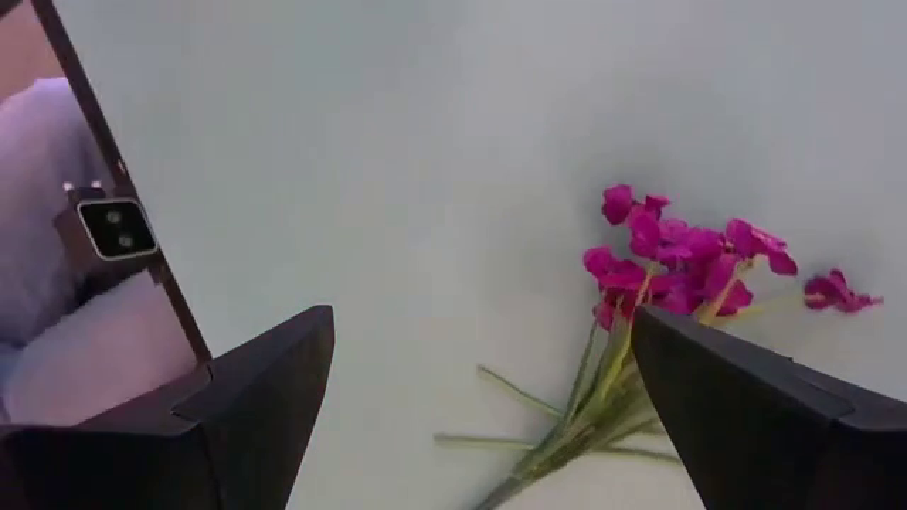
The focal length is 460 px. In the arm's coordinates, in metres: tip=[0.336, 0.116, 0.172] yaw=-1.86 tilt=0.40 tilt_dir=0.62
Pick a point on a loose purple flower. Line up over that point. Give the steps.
Loose purple flower: pixel (680, 269)
Where the gripper would land: (561, 248)
Gap right in the picture ≈ 0.061 m
Gap up in the picture ≈ -0.006 m
Picture right, in the arm's axes = (cos(yaw), sin(yaw)) = (cos(-1.86), sin(-1.86)) = (-0.285, -0.958)
Picture up, in the arm's axes = (-sin(yaw), cos(yaw)) = (0.958, -0.285)
Move = gap right × picture right + gap up × picture up = 0.061 × (-0.285, -0.958) + (-0.006) × (0.958, -0.285) = (-0.023, -0.057) m
New position = tip + move = (0.336, 0.116) + (-0.023, -0.057) = (0.313, 0.059) m
Length of the move = √((-0.023)² + (-0.057)²) = 0.061 m
Lined up already (within 0.02 m)? 0.061 ≥ 0.02, so no
